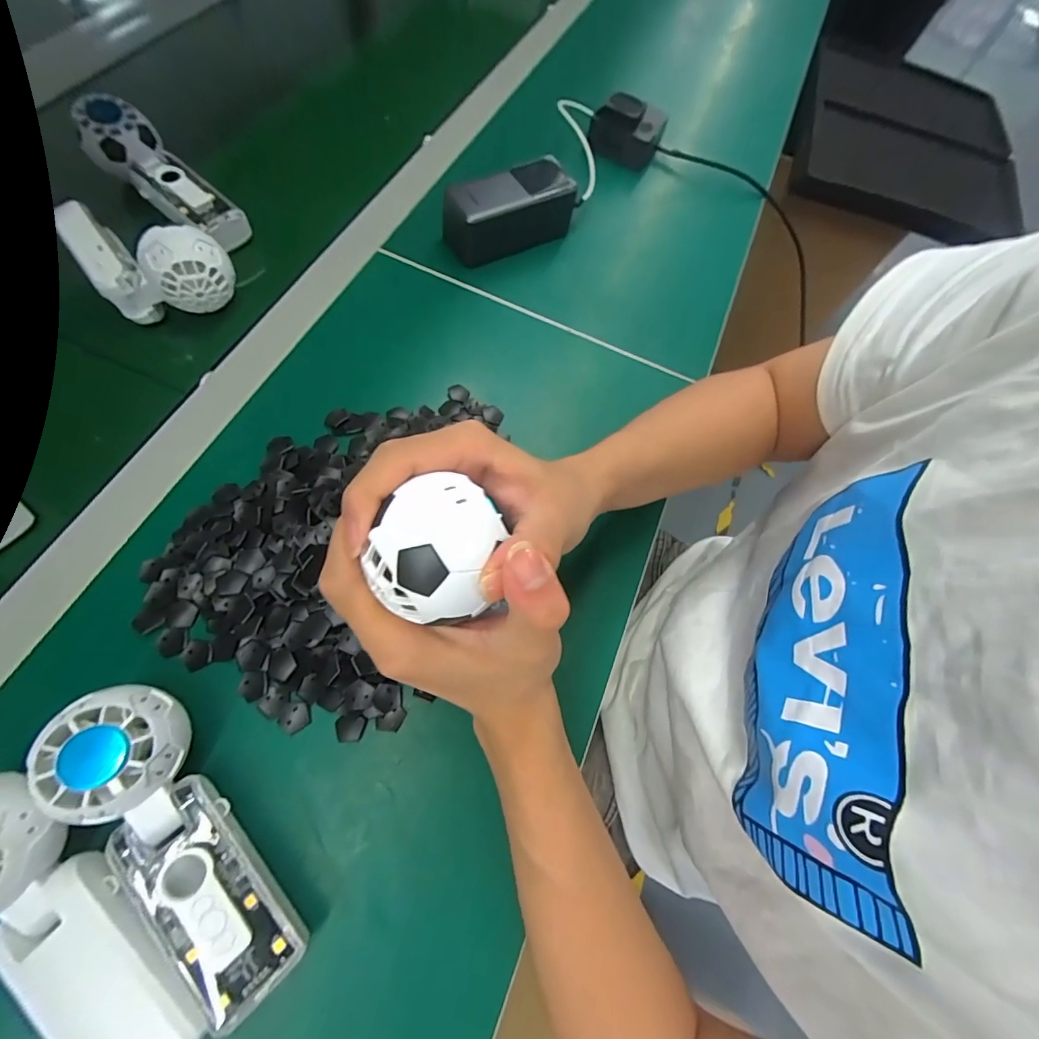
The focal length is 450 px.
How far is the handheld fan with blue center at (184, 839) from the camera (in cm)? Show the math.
Edge pixels: (73, 701), (273, 990)
Physical size ≈ 17.9 cm
Size in the image = √((273 - 73)² + (990 - 701)²) = 351 px
Depth = focal length × physical size / size in the image = 450 × 17.9 / 351 = 22.9 cm
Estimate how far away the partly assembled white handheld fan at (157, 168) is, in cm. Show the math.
Edge pixels: (76, 99), (234, 251)
Physical size ≈ 20.6 cm
Size in the image = √((234 - 76)² + (251 - 99)²) = 219 px
Depth = focal length × physical size / size in the image = 450 × 20.6 / 219 = 42.3 cm
